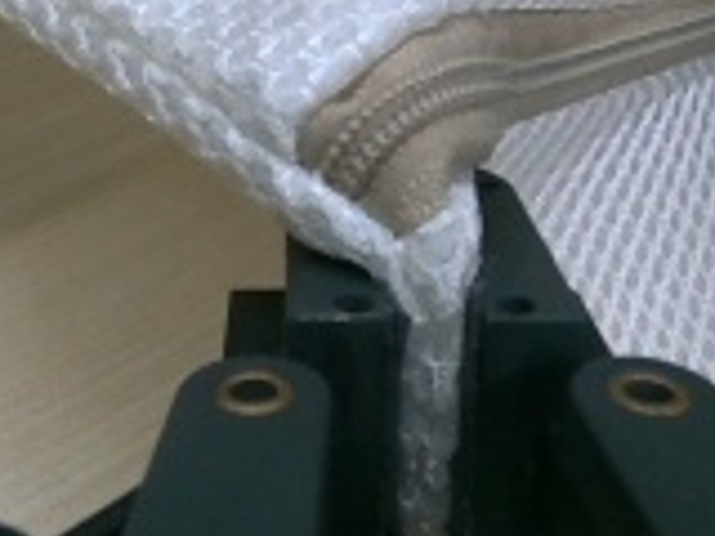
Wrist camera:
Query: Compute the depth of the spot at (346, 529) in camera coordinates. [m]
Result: about 0.082 metres
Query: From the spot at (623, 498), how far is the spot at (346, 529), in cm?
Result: about 2.7 centimetres
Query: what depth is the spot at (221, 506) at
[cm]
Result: about 6.1 centimetres
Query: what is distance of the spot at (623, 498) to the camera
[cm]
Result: about 6.4 centimetres
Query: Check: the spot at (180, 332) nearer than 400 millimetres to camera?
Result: yes
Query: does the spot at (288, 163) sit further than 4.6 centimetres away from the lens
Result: yes
